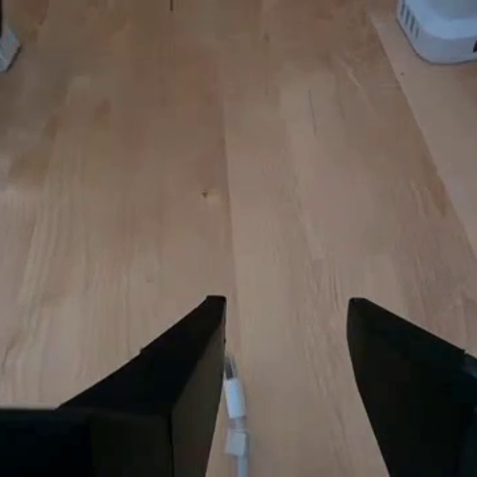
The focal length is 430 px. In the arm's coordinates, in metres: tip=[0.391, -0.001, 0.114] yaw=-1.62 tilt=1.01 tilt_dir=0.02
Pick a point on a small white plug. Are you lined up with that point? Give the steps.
Small white plug: at (236, 399)
Spot straight below the gripper: (292, 429)
Offset right in the image ~ -0.026 m
Offset up in the image ~ 0.014 m
Image right, in the arm's axes = (cos(yaw), sin(yaw)) = (cos(-1.62), sin(-1.62)) = (-0.049, -0.999)
Image up, in the arm's axes = (-sin(yaw), cos(yaw)) = (0.999, -0.049)
Move = offset right * image right + offset up * image up = -0.026 * (-0.049, -0.999) + 0.014 * (0.999, -0.049) = (0.015, 0.025) m
New position = tip + move = (0.391, -0.001) + (0.015, 0.025) = (0.406, 0.024) m
Length of the move = sqrt(0.015**2 + 0.025**2) = 0.029 m
Lined up (within 0.02 m)? 0.029 >= 0.02, so no
